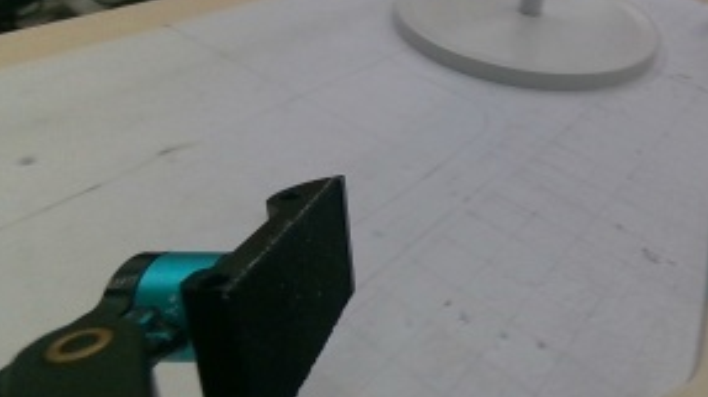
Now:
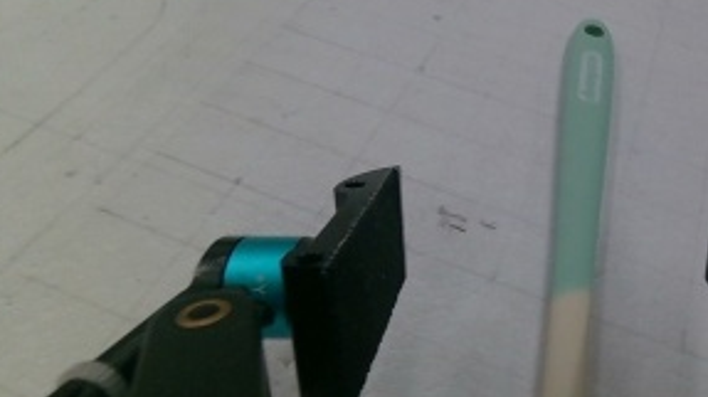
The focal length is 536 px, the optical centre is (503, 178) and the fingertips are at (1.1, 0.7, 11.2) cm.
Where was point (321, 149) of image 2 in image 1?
[577, 207]
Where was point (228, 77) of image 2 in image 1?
[524, 163]
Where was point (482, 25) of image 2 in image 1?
[666, 160]
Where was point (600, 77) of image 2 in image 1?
out of view
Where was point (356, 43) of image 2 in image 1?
[592, 157]
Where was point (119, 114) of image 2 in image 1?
[472, 171]
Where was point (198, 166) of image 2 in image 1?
[514, 203]
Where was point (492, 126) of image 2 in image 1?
[673, 214]
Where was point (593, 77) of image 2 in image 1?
out of view
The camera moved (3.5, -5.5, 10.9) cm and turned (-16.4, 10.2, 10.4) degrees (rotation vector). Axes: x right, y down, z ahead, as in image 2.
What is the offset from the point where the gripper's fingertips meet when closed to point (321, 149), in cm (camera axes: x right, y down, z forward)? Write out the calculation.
Same point in image 1: (577, 207)
Lens distortion: small
Without the rotation = (577, 207) rotated by (16.4, -10.2, -10.4) degrees = (472, 47)
Shift in x = 472 - 321 = 151 px
Pixels from centre = 472 - 503 = -31 px
Depth = (focal length * move right - pixels from centre * move ahead) / shift = (536 * 3.5 - (-31) * 10.9) / 151 = (1876 - (-337.9)) / 151 = 2213.9 / 151 = 14.7 cm
Right of the camera = (x - centre x) * depth / focal length = (321 - 503) * 14.7 / 536 = -5.0 cm
Down from the camera = (y - centre y) * depth / focal length = (149 - 178) * 14.7 / 536 = -0.8 cm
Offset = (right, down, depth) - fingertips = (-5.0, -0.8, 14.7) - (1.1, 0.7, 11.2) = (-6.1, -1.5, 3.5) cm
Between the fingers? no
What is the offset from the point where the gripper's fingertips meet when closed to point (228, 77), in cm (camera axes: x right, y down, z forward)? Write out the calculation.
Same point in image 1: (524, 163)
Lens distortion: small
Without the rotation = (524, 163) rotated by (16.4, -10.2, -10.4) degrees = (409, 9)
Shift in x = 409 - 228 = 181 px
Pixels from centre = 409 - 503 = -94 px
Depth = (focal length * move right - pixels from centre * move ahead) / shift = (536 * 3.5 - (-94) * 10.9) / 181 = (1876 - (-1024.6)) / 181 = 2900.6 / 181 = 16.0 cm
Right of the camera = (x - centre x) * depth / focal length = (228 - 503) * 16.0 / 536 = -8.2 cm
Down from the camera = (y - centre y) * depth / focal length = (77 - 178) * 16.0 / 536 = -3.0 cm
Offset = (right, down, depth) - fingertips = (-8.2, -3.0, 16.0) - (1.1, 0.7, 11.2) = (-9.3, -3.7, 4.8) cm
Between the fingers? no
